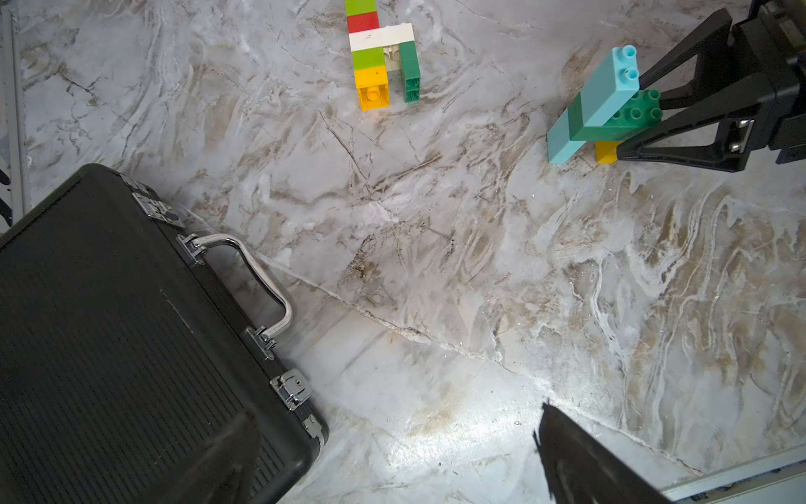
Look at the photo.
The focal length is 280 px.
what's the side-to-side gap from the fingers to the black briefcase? left: 173 millimeters
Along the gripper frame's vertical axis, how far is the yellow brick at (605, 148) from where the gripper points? up: 57 millimeters
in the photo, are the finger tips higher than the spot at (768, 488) yes
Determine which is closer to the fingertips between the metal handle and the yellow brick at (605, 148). the metal handle
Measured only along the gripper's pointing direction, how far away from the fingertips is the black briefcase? approximately 74 millimeters
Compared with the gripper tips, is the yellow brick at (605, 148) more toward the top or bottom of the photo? top
